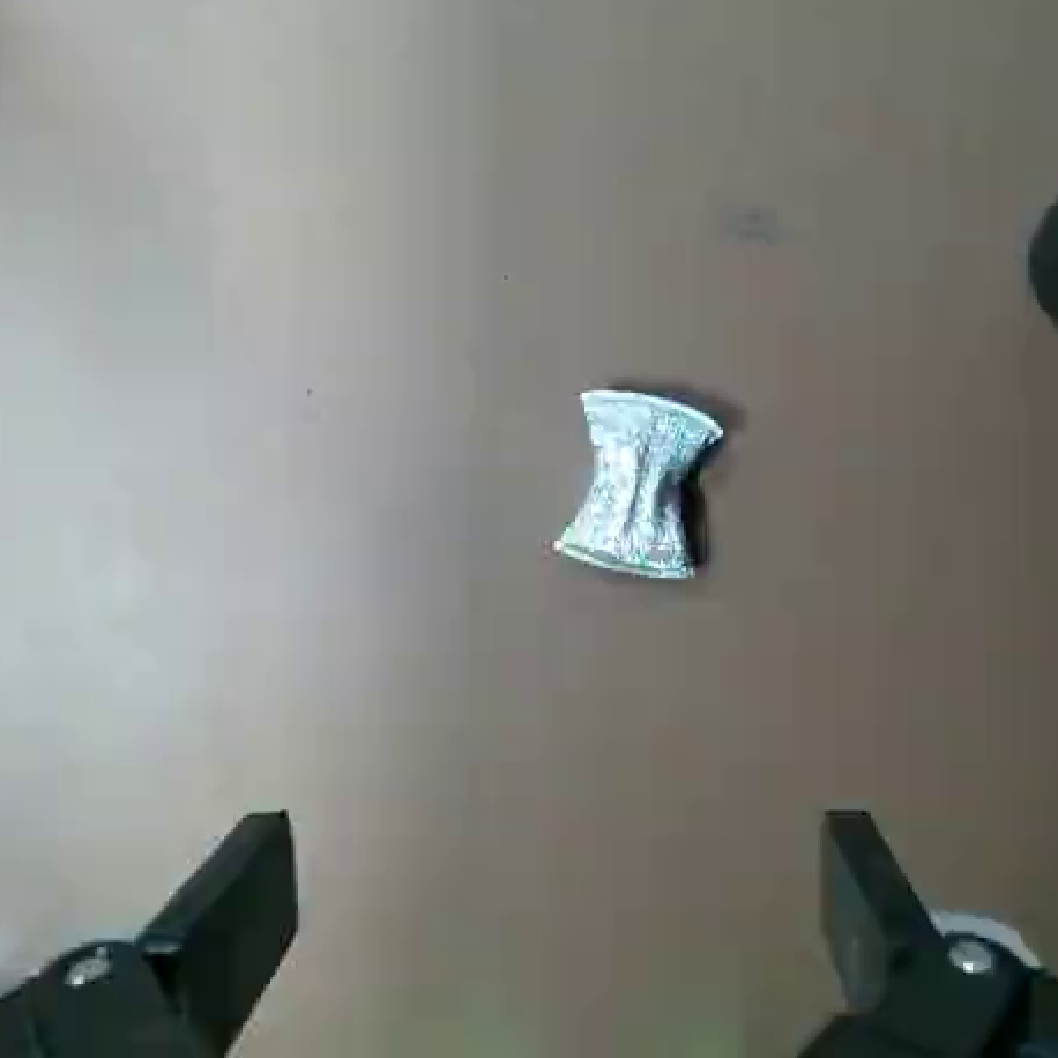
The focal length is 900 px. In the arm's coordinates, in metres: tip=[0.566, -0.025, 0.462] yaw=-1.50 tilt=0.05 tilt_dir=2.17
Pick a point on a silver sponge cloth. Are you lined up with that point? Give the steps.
Silver sponge cloth: at (636, 481)
Where the gripper would land: (631, 497)
Error right in the image ≈ 0.004 m
Error up in the image ≈ 0.011 m
Image right, in the arm's axes = (cos(yaw), sin(yaw)) = (cos(-1.50), sin(-1.50)) = (0.071, -0.997)
Image up, in the arm's axes = (-sin(yaw), cos(yaw)) = (0.997, 0.071)
Move = error right × image right + error up × image up = 0.004 × (0.071, -0.997) + 0.011 × (0.997, 0.071) = (0.011, -0.003) m
New position = tip + move = (0.566, -0.025) + (0.011, -0.003) = (0.577, -0.028) m
Distance to move = √(0.011² + (-0.003)²) = 0.011 m
Lined up (within 0.02 m)? 0.011 < 0.02, so yes
